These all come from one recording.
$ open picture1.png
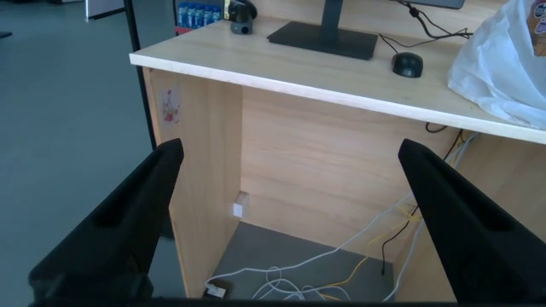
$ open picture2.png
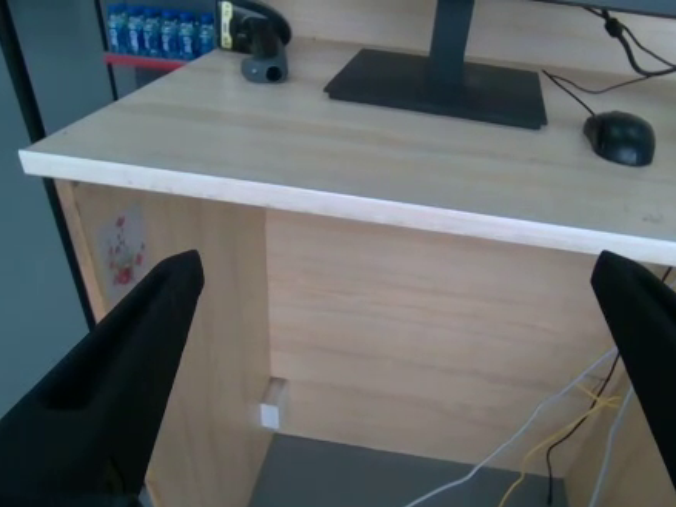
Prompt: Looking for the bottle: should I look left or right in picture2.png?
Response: left

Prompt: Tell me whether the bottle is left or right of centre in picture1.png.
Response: left

